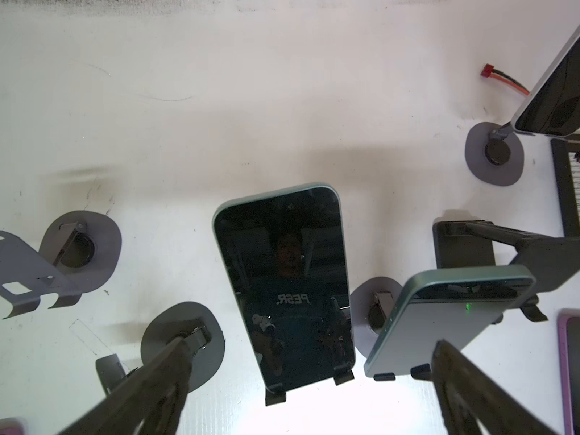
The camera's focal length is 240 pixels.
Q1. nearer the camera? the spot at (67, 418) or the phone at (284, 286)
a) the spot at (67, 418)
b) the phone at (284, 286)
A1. b

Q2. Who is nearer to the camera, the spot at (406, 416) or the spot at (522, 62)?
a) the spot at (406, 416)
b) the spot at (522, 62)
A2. a

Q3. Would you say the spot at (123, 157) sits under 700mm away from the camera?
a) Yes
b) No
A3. a

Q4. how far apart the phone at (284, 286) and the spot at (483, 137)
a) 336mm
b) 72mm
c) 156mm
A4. a

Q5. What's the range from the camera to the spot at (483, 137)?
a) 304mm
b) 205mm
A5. a

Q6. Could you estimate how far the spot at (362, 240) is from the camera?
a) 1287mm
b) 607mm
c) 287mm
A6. c

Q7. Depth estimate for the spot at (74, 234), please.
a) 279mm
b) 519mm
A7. a

